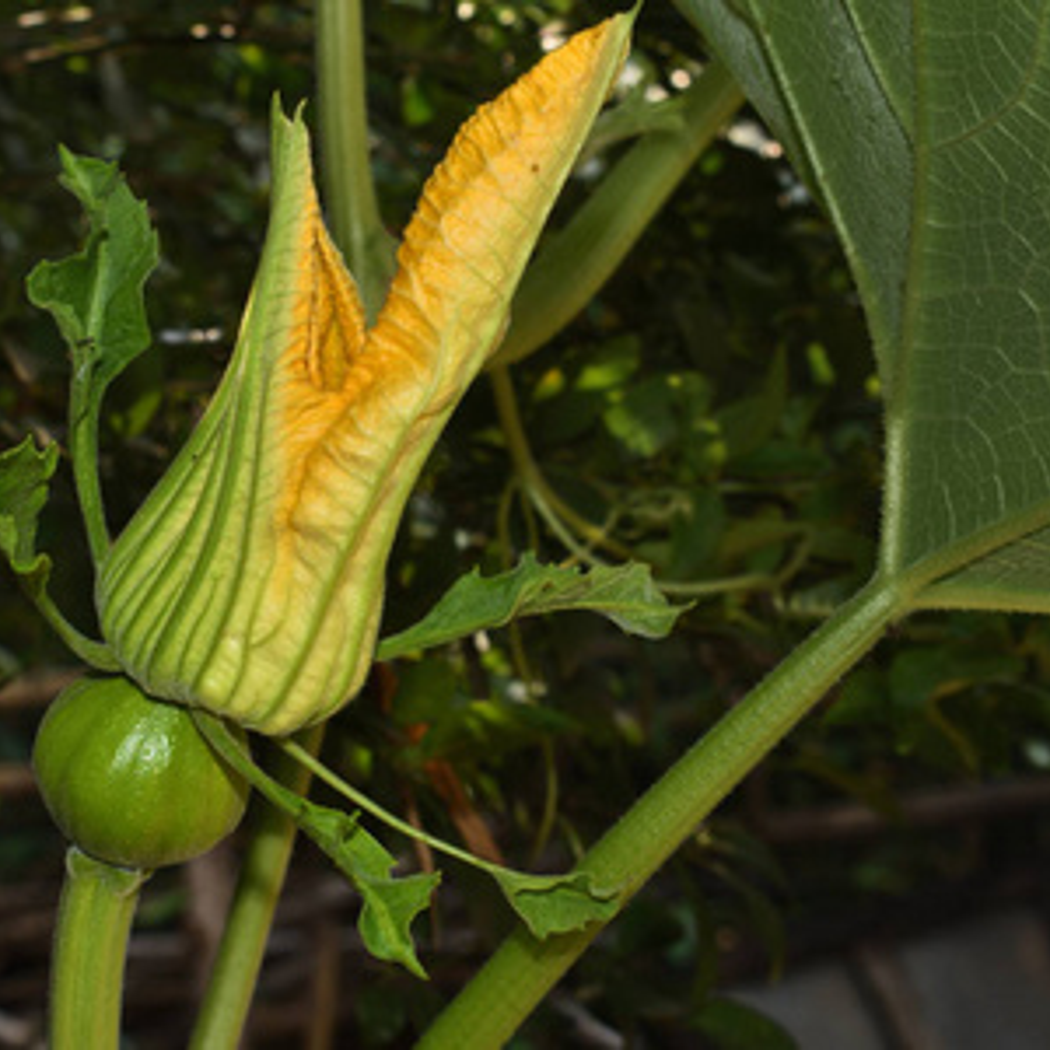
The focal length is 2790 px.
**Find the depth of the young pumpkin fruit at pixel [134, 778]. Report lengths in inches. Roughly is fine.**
Close to 18 in.

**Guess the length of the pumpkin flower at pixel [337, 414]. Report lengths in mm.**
Estimated 130 mm.

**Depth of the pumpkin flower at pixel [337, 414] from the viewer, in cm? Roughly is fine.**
45 cm or so.

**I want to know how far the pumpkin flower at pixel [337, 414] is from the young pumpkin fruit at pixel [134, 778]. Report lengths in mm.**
It's about 70 mm.

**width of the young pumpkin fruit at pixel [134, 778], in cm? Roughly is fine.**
Approximately 4 cm.

